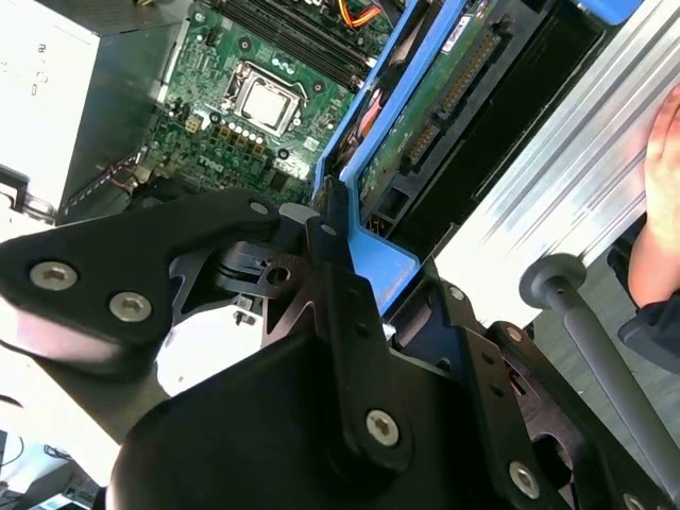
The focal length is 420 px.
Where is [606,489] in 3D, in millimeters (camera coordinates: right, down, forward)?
(52, 46, 81)

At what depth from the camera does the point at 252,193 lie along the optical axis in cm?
11.5

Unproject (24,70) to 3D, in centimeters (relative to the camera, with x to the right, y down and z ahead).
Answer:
(-19.4, -11.2, 25.7)

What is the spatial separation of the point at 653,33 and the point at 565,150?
4.80 inches

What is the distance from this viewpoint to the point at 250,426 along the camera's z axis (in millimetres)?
63

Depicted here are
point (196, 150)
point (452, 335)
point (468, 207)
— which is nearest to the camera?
point (452, 335)

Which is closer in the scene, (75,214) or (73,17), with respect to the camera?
(73,17)

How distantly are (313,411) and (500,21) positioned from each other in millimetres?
110

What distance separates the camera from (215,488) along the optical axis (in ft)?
0.18

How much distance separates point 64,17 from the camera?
242 millimetres

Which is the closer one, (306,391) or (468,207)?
(306,391)

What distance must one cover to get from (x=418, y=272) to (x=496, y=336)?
0.103ft

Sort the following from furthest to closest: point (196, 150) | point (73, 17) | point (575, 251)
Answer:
point (575, 251), point (196, 150), point (73, 17)

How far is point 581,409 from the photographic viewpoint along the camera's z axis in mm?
101

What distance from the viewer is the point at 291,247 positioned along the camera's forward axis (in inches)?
4.46

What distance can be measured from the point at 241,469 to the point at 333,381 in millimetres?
20

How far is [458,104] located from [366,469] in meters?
0.10

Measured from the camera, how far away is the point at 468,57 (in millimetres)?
120

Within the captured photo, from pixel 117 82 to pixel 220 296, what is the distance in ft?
0.89

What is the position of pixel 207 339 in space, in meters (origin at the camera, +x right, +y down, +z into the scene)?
(-0.180, 0.121, 0.578)

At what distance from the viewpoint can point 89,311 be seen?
0.07 metres

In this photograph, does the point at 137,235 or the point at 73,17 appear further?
the point at 73,17

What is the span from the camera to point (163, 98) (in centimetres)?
40.3
